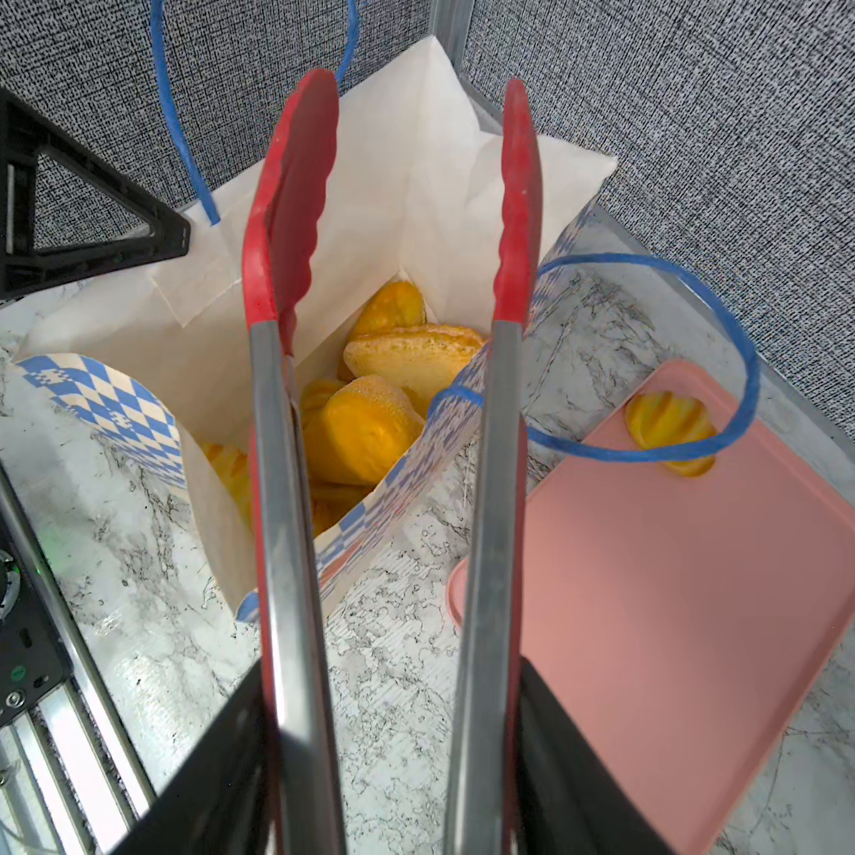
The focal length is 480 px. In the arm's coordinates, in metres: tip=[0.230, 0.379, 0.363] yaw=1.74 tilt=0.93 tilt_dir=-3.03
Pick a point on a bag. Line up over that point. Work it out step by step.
Bag: pixel (136, 354)
Where the gripper would land: (353, 669)
Error right in the picture ≈ -0.118 m
Error up in the picture ≈ 0.135 m
Picture right, in the arm's axes = (cos(yaw), sin(yaw)) = (cos(1.74), sin(1.74)) = (-0.168, 0.986)
Picture up, in the arm's axes = (-sin(yaw), cos(yaw)) = (-0.986, -0.168)
Move = error right × picture right + error up × picture up = -0.118 × (-0.168, 0.986) + 0.135 × (-0.986, -0.168) = (-0.113, -0.139) m
Goal = tip + move = (0.230, 0.379) + (-0.113, -0.139) = (0.117, 0.240) m
Length of the move = √((-0.113)² + (-0.139)²) = 0.179 m
Lined up to begin with (within 0.02 m)? 0.179 ≥ 0.02, so no
